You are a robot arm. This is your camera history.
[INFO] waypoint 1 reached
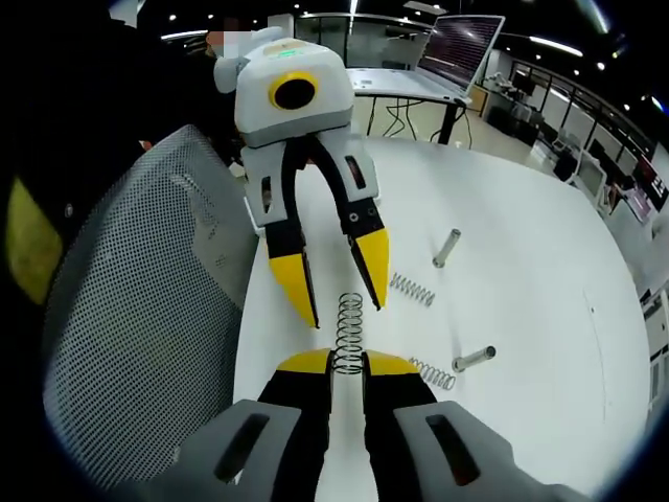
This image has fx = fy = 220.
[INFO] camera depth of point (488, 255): 270 mm
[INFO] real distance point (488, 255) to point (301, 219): 273 mm
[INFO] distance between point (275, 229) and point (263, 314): 122 mm
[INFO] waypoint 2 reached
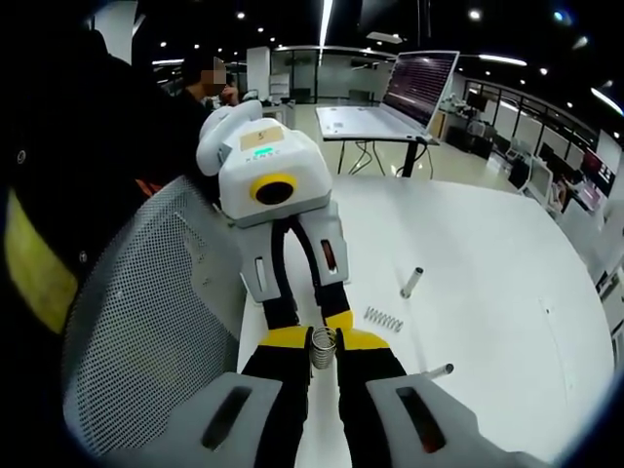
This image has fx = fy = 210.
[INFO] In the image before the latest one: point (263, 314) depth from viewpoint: 216 mm
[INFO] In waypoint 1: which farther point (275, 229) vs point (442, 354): point (442, 354)
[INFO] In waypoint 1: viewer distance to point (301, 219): 299 mm
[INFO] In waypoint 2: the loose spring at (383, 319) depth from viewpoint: 249 mm
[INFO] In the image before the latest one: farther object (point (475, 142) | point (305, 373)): point (475, 142)
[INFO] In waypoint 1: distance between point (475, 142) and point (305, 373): 3605 mm
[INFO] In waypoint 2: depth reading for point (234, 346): 240 mm
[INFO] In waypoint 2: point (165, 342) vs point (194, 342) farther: point (194, 342)
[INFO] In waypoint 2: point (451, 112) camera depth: 3479 mm
